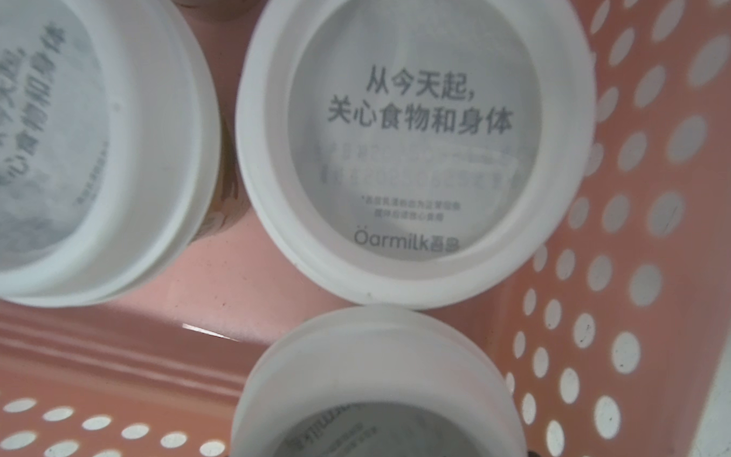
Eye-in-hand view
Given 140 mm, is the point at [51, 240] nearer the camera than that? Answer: Yes
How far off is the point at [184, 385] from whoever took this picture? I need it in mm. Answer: 148 mm
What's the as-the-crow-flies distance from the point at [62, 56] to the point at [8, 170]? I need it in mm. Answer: 24 mm
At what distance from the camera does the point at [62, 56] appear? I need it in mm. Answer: 70 mm
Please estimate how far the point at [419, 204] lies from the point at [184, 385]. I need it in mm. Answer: 132 mm
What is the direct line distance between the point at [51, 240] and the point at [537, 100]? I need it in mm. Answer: 101 mm
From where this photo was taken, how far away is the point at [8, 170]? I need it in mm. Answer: 71 mm
